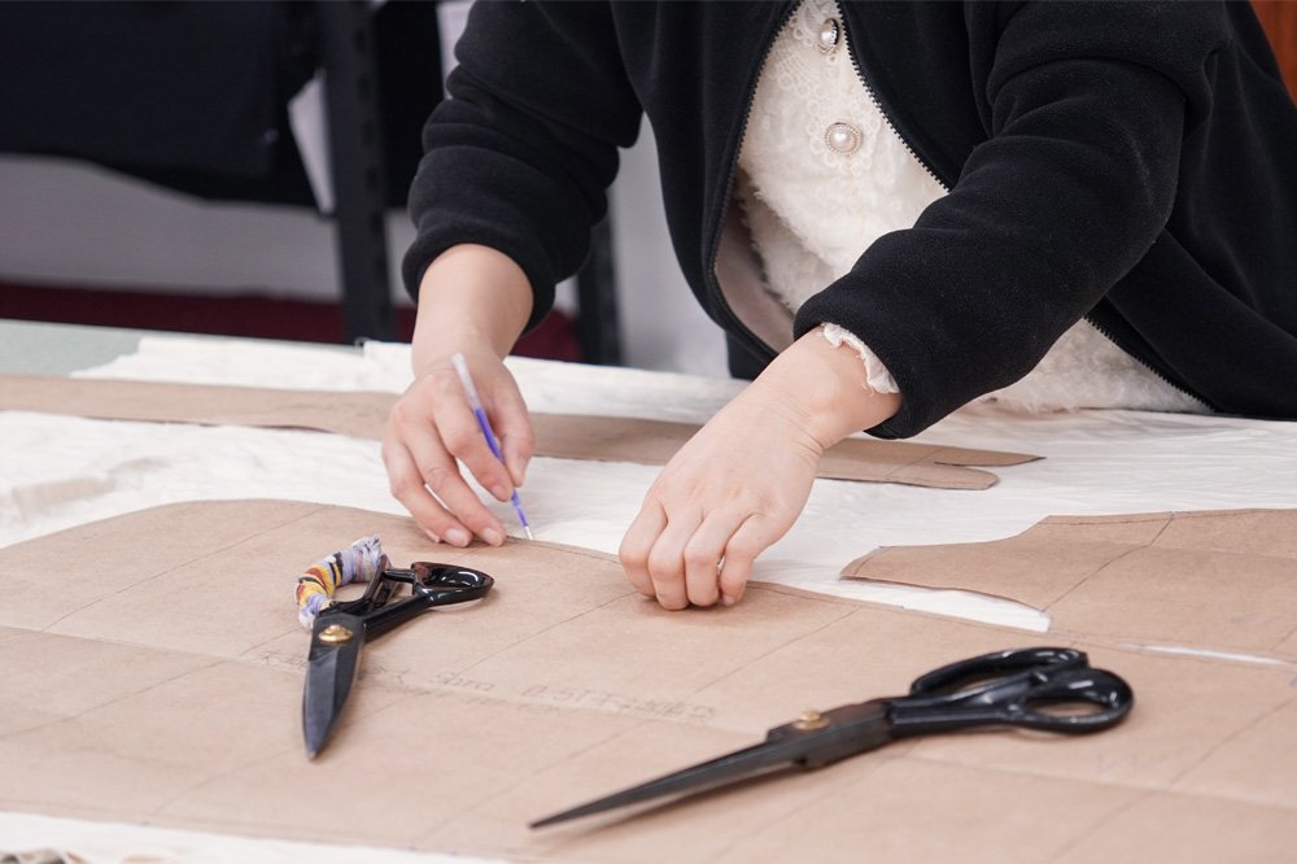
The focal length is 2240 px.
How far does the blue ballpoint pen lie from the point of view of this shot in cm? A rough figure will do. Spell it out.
one hundred twenty-seven centimetres

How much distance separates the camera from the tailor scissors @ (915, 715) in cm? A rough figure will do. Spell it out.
ninety-two centimetres

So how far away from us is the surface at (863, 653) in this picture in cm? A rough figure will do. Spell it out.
one hundred one centimetres

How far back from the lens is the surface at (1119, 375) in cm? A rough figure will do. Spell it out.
one hundred forty-two centimetres

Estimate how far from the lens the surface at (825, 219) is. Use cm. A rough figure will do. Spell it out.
one hundred forty-two centimetres

